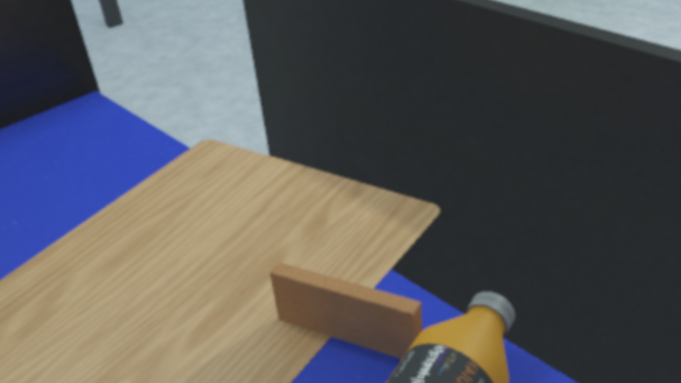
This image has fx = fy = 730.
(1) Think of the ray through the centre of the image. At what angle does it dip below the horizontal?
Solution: 34°
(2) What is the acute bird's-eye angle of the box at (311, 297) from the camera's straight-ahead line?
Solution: 59°
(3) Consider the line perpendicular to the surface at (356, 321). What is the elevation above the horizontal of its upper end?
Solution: 0°
